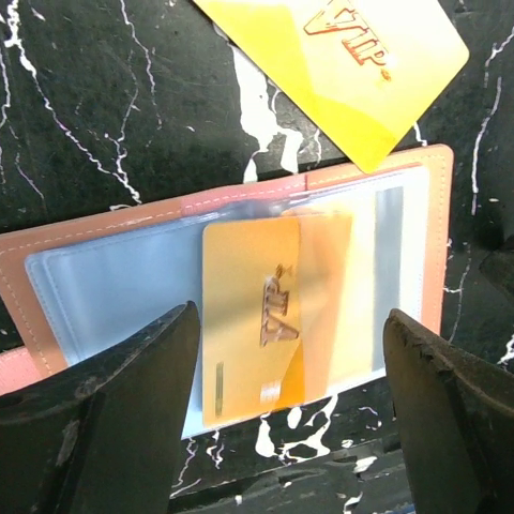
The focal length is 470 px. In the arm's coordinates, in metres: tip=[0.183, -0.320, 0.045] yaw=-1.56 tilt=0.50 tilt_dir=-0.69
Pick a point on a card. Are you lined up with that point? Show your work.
Card: pixel (361, 58)
Spot straight below the gripper: (267, 283)
Error right in the picture ≈ 0.034 m
Error up in the picture ≈ 0.074 m
Picture right, in the arm's axes = (cos(yaw), sin(yaw)) = (cos(-1.56), sin(-1.56)) = (0.011, -1.000)
Picture up, in the arm's axes = (-sin(yaw), cos(yaw)) = (1.000, 0.011)
Move = error right * picture right + error up * picture up = 0.034 * (0.011, -1.000) + 0.074 * (1.000, 0.011) = (0.074, -0.033) m
New position = tip + move = (0.183, -0.320) + (0.074, -0.033) = (0.257, -0.353) m
Distance to move = sqrt(0.074^2 + (-0.033)^2) = 0.081 m
Lined up (within 0.02 m)? 0.081 >= 0.02, so no
